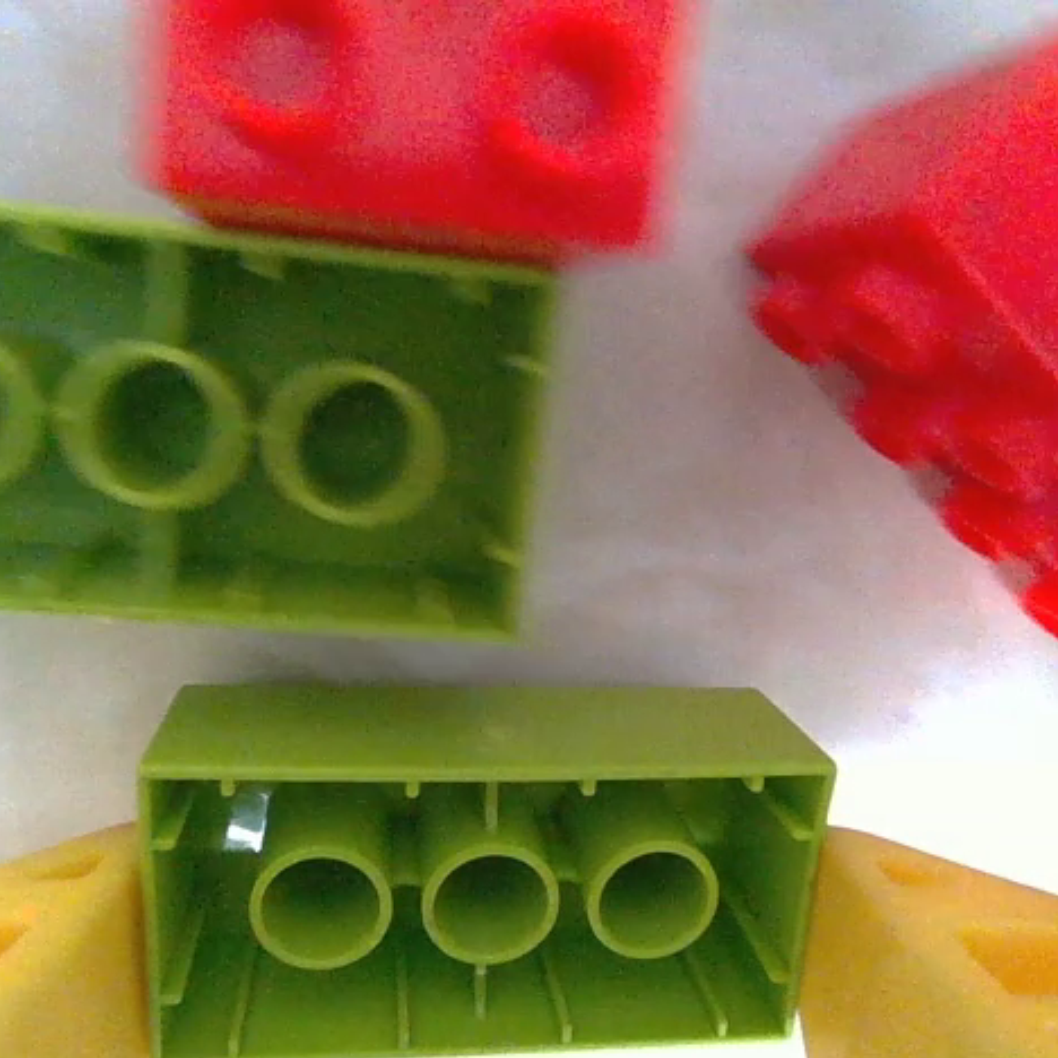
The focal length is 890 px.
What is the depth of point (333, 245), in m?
0.068
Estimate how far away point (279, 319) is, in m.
0.086
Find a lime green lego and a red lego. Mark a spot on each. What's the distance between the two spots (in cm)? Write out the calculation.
Lime green lego: pixel (389, 869), depth ≈ 8.6 cm
Red lego: pixel (998, 254), depth ≈ 6.7 cm
Gap across the image ≈ 7.1 cm
Depth gap = 8.6 − 6.7 = 1.9 cm
Total distance = √(gap across the image² + depth gap²) = √(7.1² + 1.9²) = 7.3 cm
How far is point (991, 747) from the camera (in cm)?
11.4
